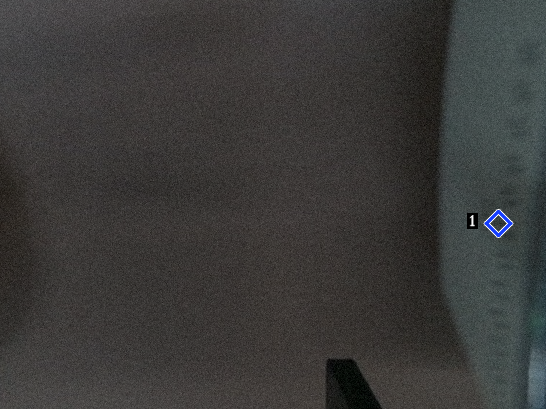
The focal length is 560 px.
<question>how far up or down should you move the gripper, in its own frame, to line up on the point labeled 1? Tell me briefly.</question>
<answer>Around 33 millimeters up, I think.</answer>
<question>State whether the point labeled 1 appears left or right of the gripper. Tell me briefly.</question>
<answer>The answer is right.</answer>
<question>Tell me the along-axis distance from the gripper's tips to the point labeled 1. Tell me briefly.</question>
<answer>The point labeled 1: 49 millimeters.</answer>
